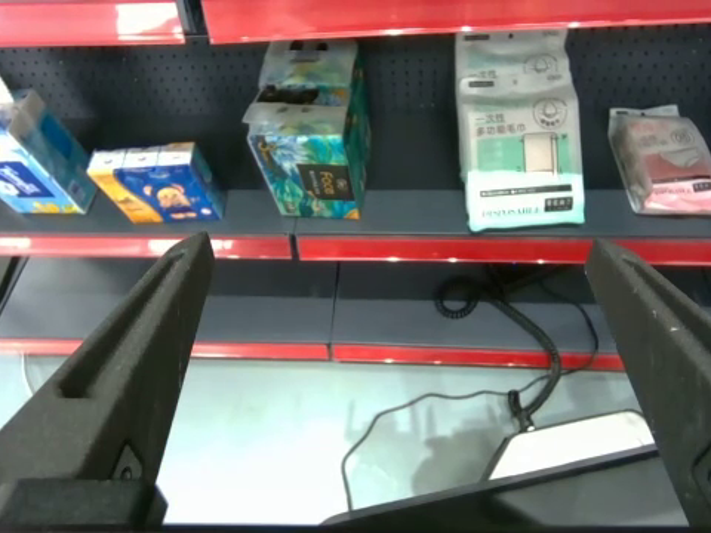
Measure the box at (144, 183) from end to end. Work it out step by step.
Actual size ≈ 16.0 cm
Endpoints: (102, 186), (213, 180)
Size in the image = √((213 - 102)² + (186 - 180)²) = 111 px
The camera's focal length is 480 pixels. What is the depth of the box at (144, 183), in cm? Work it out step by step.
Depth = focal length × actual size / size in the image = 480 × 16.0 / 111 = 69.2 cm
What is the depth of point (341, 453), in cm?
110.8
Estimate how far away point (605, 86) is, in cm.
83.9
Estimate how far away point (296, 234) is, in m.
0.763
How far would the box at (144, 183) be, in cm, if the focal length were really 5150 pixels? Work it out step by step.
Depth = focal length × actual size / size in the image = 5150 × 16.0 / 111 = 742.3 cm
